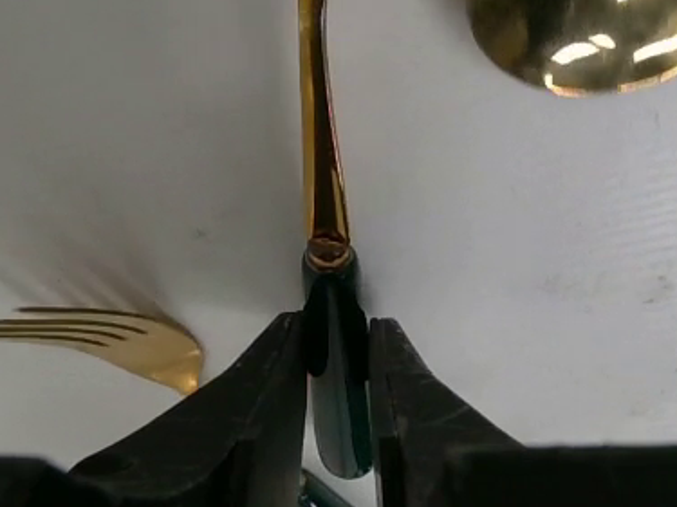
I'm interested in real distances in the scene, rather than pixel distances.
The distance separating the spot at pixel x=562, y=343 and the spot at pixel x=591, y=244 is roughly 3.4 centimeters.
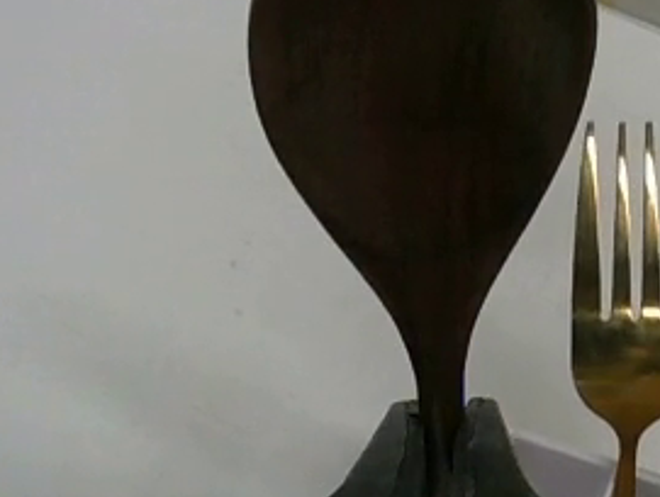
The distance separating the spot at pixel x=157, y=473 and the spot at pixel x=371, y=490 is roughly 19.9 centimeters.
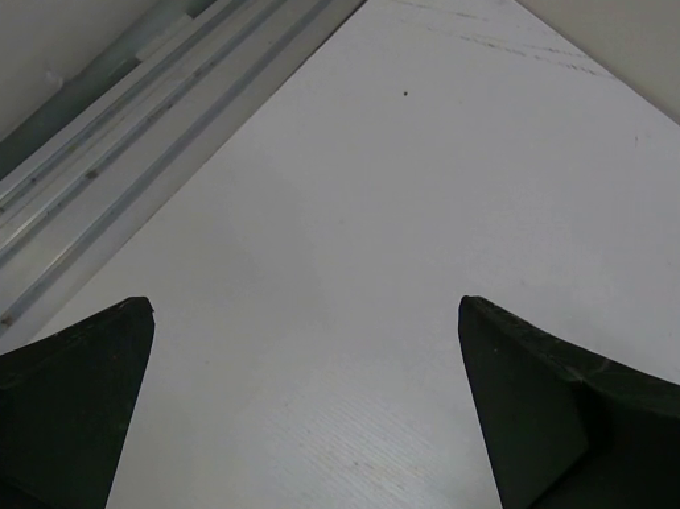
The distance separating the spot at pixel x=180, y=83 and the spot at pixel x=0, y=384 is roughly 35.7 centimeters.
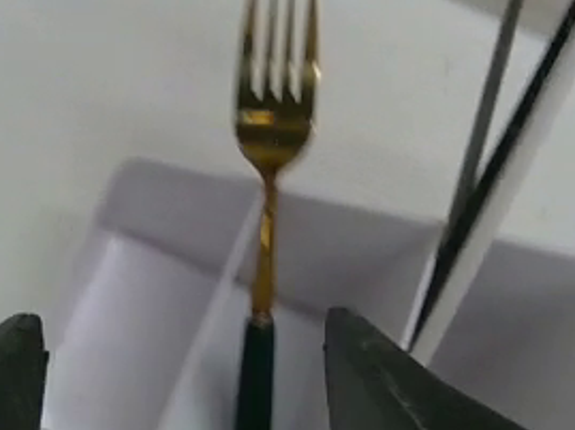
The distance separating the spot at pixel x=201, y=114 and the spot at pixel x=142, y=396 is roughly 12.4 centimeters.
